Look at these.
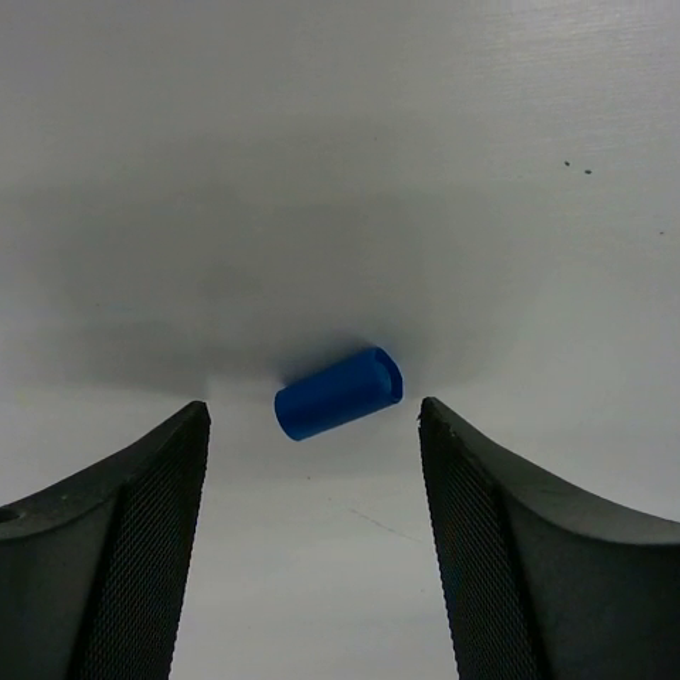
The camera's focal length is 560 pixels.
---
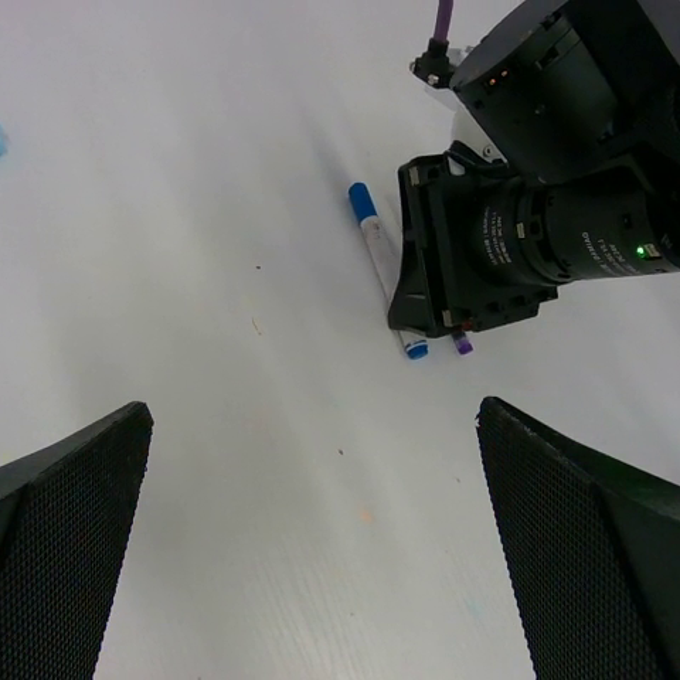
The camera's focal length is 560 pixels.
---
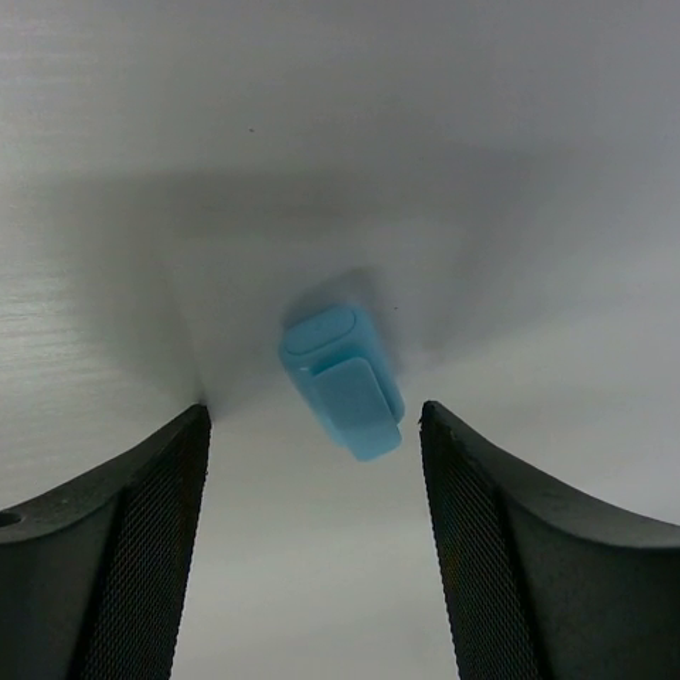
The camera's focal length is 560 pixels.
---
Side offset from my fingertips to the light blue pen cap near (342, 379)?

0.3 inches to the right

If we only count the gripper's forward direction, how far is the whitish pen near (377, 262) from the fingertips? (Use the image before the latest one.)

9.0 inches

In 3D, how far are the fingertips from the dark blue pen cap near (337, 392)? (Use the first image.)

0.5 inches

